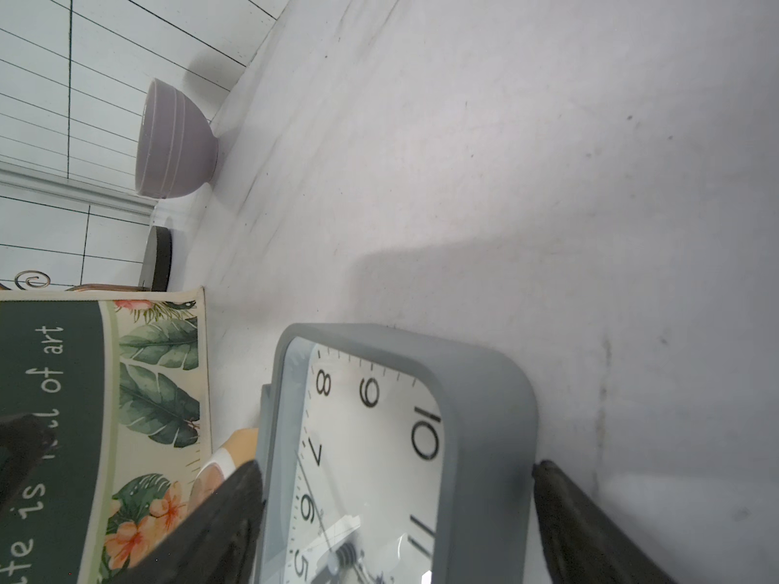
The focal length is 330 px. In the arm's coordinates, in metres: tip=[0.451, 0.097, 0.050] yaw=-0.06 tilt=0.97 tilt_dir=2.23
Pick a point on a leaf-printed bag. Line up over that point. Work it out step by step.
Leaf-printed bag: at (44, 405)
Going straight down, the gripper lands at: (409, 474)
Offset right in the image ≈ -0.285 m
Offset up in the image ≈ 0.002 m
Image right, in the arm's axes = (cos(yaw), sin(yaw)) = (cos(-0.06), sin(-0.06)) = (0.998, -0.060)
Image up, in the arm's axes = (-sin(yaw), cos(yaw)) = (0.060, 0.998)
Move = offset right · image right + offset up · image up = -0.285 · (0.998, -0.060) + 0.002 · (0.060, 0.998) = (-0.284, 0.019) m
New position = tip + move = (0.451, 0.097) + (-0.284, 0.019) = (0.167, 0.116) m
Length of the move = √((-0.284)² + 0.019²) = 0.285 m
Lined up already (within 0.02 m)? 0.285 ≥ 0.02, so no
